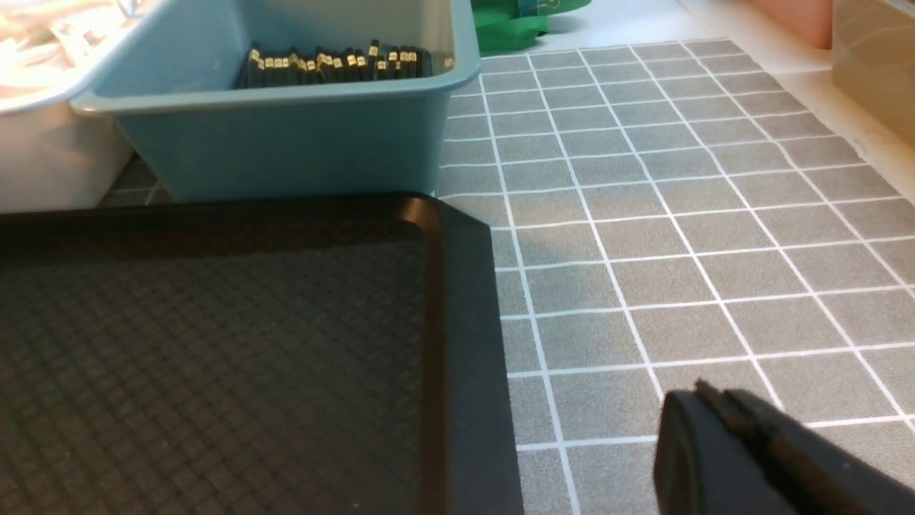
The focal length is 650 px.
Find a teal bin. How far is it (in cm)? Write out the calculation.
Pixel: (286, 142)
Opposite edges: (72, 101), (448, 101)
Size in the image = 448 - 72 = 376 px
Physical size ≈ 20.3 cm
Depth = focal length × physical size / size in the image = 650 × 20.3 / 376 = 35.1 cm
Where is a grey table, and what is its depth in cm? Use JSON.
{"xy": [678, 215], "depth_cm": 40.8}
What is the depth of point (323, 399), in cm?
30.1
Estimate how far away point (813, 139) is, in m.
0.47
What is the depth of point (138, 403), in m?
0.30
